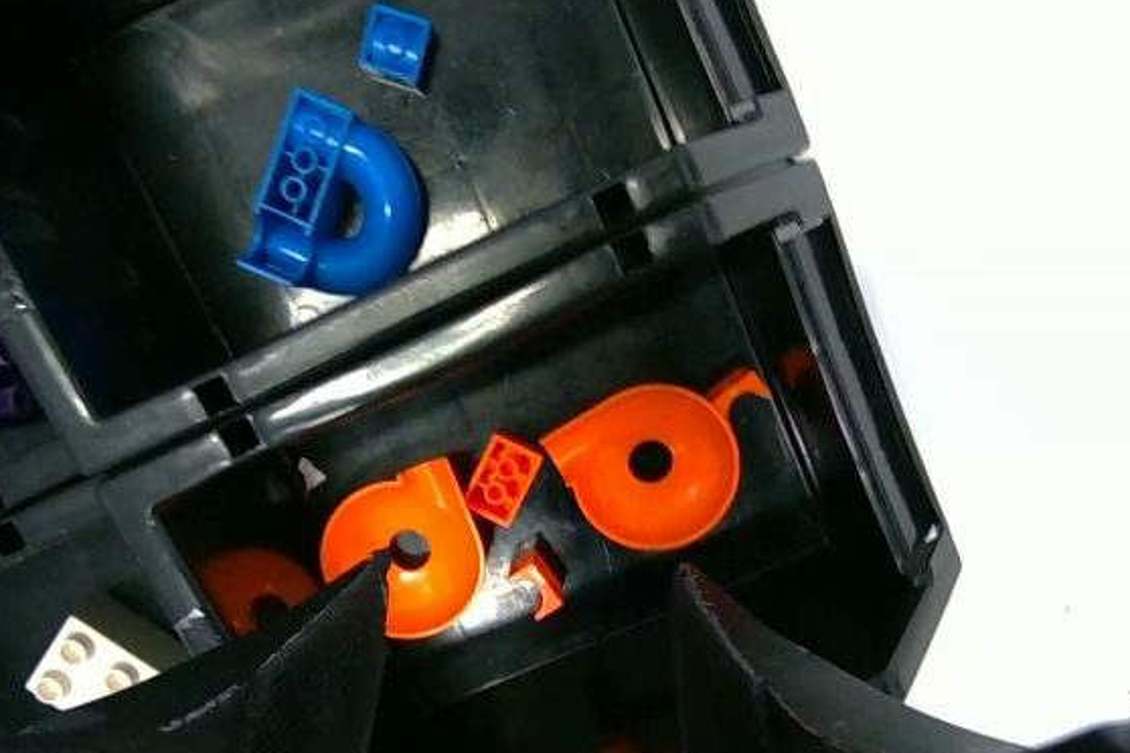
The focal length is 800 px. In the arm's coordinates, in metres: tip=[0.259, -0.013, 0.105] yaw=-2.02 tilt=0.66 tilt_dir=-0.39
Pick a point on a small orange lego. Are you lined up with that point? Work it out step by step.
Small orange lego: pixel (509, 466)
Going straight down, the gripper lands at: (556, 472)
Offset right in the image ≈ -0.014 m
Offset up in the image ≈ 0.003 m
Image right, in the arm's axes = (cos(yaw), sin(yaw)) = (cos(-2.02), sin(-2.02)) = (-0.434, -0.901)
Image up, in the arm's axes = (-sin(yaw), cos(yaw)) = (0.901, -0.434)
Move = offset right × image right + offset up × image up = -0.014 × (-0.434, -0.901) + 0.003 × (0.901, -0.434) = (0.009, 0.011) m
Goal = tip + move = (0.259, -0.013) + (0.009, 0.011) = (0.268, -0.002) m
Length of the move = √(0.009² + 0.011²) = 0.014 m
Lined up (within 0.02 m)? 0.014 < 0.02, so yes
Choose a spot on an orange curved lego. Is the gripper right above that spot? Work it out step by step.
Orange curved lego: pixel (432, 588)
Going straight down, the gripper lands at: (556, 472)
Offset right in the image ≈ -0.036 m
Offset up in the image ≈ -0.033 m
Image right, in the arm's axes = (cos(yaw), sin(yaw)) = (cos(-2.02), sin(-2.02)) = (-0.434, -0.901)
Image up, in the arm's axes = (-sin(yaw), cos(yaw)) = (0.901, -0.434)
Move = offset right × image right + offset up × image up = -0.036 × (-0.434, -0.901) + (-0.033) × (0.901, -0.434) = (-0.014, 0.047) m
Goal = tip + move = (0.259, -0.013) + (-0.014, 0.047) = (0.245, 0.034) m
Length of the move = √((-0.014)² + 0.047²) = 0.049 m
Lined up (within 0.02 m)? 0.049 ≥ 0.02, so no
